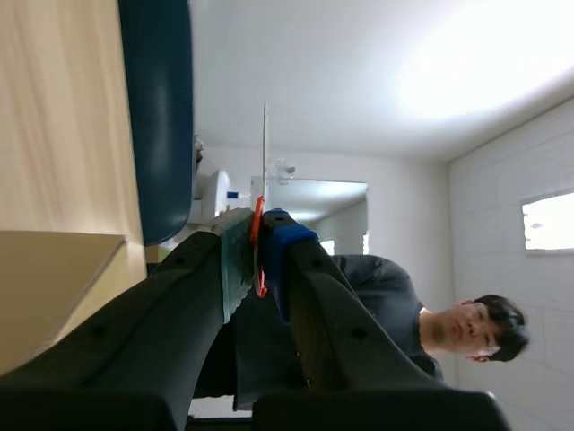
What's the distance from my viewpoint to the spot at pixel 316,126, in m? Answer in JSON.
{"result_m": 2.438}
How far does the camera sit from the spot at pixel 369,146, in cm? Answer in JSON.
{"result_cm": 275.5}
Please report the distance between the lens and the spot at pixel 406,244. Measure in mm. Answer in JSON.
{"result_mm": 2887}
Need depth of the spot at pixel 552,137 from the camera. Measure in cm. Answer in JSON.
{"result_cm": 200.7}
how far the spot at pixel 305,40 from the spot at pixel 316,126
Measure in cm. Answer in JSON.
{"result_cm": 88.1}
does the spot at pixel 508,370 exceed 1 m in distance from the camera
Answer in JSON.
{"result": true}
